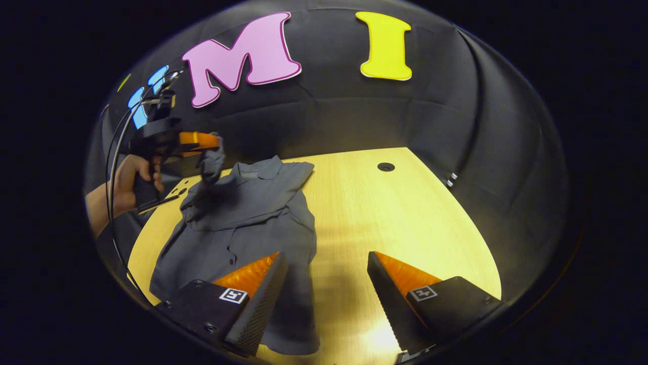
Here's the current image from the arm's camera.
- the spot at (386, 96) distance from lens: 40.3 cm
- the spot at (365, 157) distance from the spot at (397, 143): 15.9 cm
- distance between the spot at (385, 249) and the spot at (350, 129): 43.0 cm
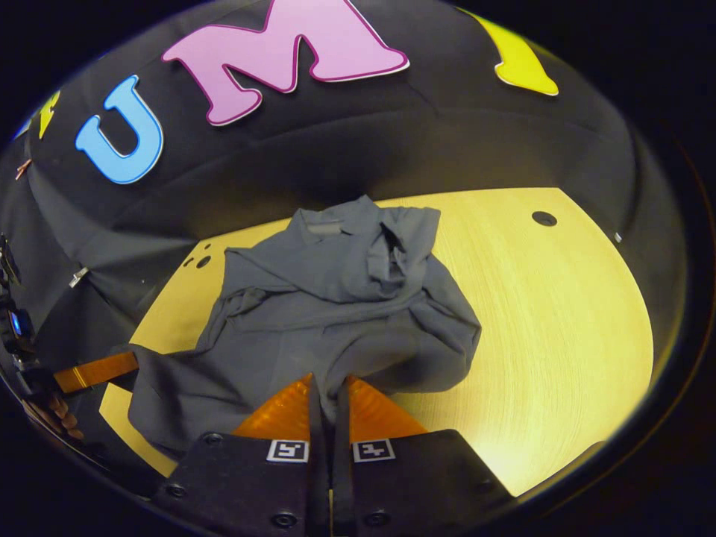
- the spot at (187, 338) distance from lens: 37.9 cm
- the spot at (340, 442) distance from the spot at (307, 403): 4.1 cm
- distance between the spot at (230, 206) and the spot at (399, 230): 43.7 cm
